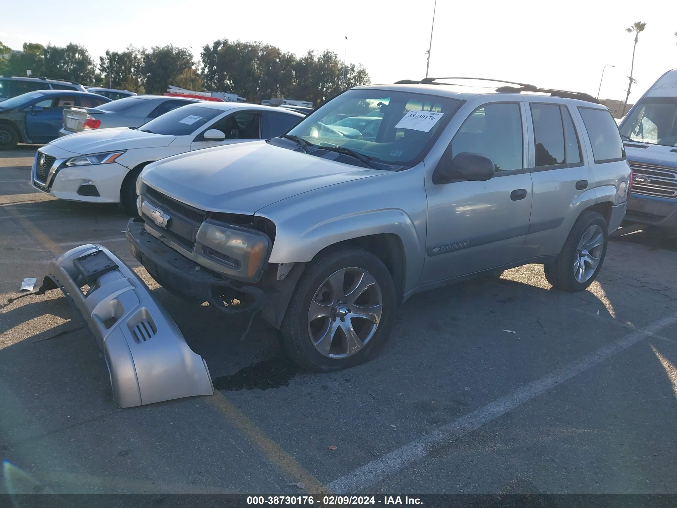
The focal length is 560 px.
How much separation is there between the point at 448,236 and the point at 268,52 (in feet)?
209

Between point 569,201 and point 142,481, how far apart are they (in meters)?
4.26

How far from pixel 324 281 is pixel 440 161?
1290 mm

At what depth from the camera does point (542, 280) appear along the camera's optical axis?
6262mm

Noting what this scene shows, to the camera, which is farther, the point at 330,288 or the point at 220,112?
the point at 220,112

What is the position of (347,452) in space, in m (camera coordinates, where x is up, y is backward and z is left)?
(-1.03, -2.91, -0.04)

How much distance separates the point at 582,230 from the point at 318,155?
2844 millimetres

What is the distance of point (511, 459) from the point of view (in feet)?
9.78

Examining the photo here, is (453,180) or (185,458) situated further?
(453,180)

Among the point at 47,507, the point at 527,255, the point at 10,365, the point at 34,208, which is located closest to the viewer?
the point at 47,507

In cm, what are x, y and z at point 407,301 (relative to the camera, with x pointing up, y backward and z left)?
(-43, -513, -63)

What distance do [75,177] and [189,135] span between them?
62.9 inches

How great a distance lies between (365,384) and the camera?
3627 mm

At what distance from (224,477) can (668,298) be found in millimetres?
5314

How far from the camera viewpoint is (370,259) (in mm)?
3666

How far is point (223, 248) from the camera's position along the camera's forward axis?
325cm

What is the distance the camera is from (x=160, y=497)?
2471 millimetres

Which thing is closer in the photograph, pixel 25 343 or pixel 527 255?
pixel 25 343

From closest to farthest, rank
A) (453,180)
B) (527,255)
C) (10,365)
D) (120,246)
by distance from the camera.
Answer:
(10,365), (453,180), (527,255), (120,246)

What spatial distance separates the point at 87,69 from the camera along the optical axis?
7869cm

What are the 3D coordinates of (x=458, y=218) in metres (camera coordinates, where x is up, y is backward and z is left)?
(0.26, -4.15, -0.88)

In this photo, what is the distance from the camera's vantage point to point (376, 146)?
4.25 m

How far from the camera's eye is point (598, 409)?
359cm
